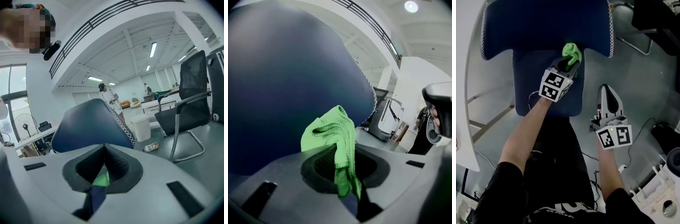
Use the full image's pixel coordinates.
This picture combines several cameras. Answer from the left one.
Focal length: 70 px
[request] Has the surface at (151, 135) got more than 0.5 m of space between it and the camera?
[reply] yes
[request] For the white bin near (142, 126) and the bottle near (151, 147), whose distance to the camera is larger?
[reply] the white bin
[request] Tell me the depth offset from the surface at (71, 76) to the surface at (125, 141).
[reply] approximately -2.449 m
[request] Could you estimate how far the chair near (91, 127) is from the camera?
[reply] approximately 0.264 m
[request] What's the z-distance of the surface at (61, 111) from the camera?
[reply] approximately 2.954 m
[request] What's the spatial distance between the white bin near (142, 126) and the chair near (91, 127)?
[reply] approximately 0.958 m
